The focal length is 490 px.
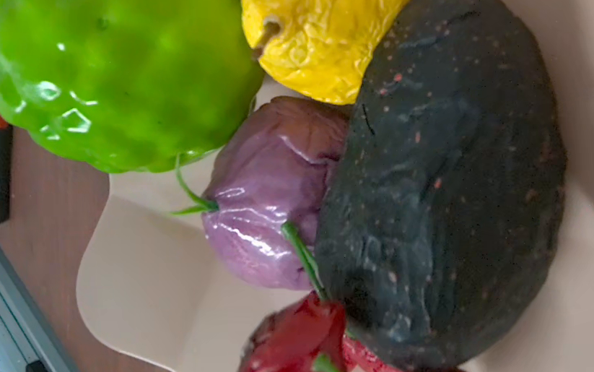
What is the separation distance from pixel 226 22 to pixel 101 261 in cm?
12.0

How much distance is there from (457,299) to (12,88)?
0.123 metres

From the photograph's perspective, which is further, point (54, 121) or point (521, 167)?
point (54, 121)

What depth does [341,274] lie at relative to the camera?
0.116 metres

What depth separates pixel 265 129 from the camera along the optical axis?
0.503 ft

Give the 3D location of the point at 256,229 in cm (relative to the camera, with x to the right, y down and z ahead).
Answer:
(-1.0, 1.1, 15.1)

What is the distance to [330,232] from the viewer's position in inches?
4.79

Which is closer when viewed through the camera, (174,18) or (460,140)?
(460,140)

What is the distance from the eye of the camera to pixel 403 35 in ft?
0.351

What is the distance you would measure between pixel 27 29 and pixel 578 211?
0.145 metres

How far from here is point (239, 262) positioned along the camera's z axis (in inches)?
6.37

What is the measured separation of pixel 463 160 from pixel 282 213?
2.46 inches

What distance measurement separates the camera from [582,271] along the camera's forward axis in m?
0.113

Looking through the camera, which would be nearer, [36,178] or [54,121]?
[54,121]

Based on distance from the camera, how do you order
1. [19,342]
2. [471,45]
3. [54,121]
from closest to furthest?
[471,45], [54,121], [19,342]

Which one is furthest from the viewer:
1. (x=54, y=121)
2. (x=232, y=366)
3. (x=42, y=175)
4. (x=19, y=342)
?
(x=19, y=342)

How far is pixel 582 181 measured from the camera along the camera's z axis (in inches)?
4.34

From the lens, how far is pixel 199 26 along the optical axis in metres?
0.142

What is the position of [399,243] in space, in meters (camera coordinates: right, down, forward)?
(0.022, 0.011, 0.102)

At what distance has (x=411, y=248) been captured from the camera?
10.1 centimetres

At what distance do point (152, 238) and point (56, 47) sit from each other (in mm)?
104

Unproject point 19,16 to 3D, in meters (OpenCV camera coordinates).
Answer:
(-0.066, -0.041, 0.137)

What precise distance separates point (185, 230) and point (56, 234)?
27.9 centimetres
